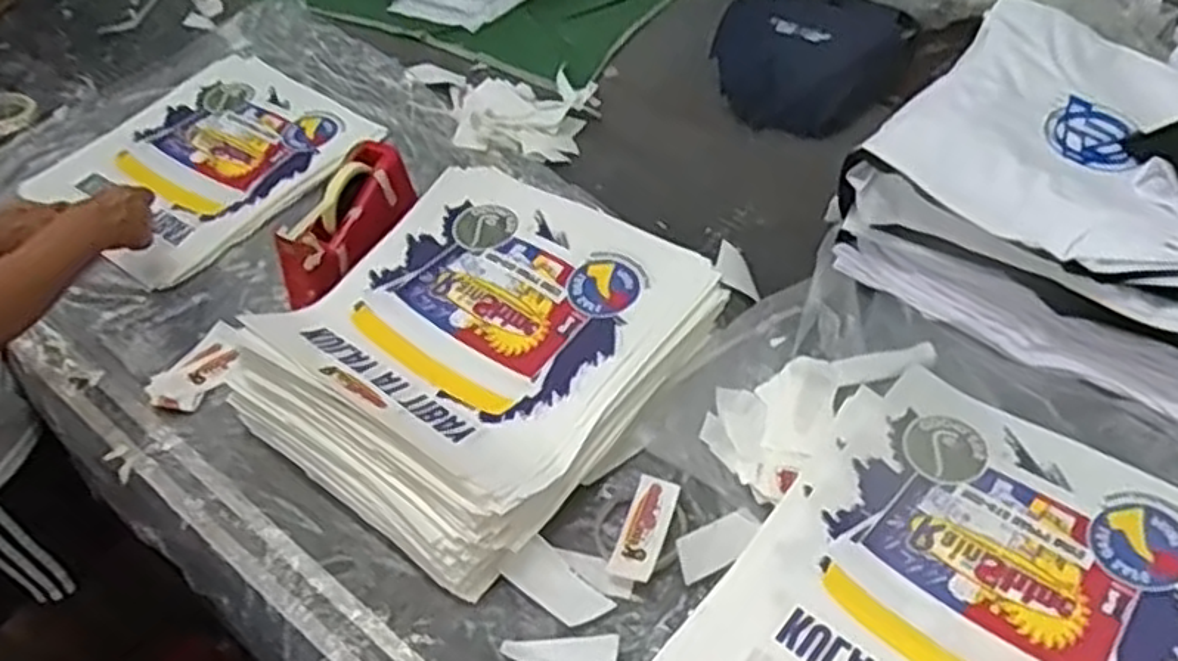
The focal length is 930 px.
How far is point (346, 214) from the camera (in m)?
1.030
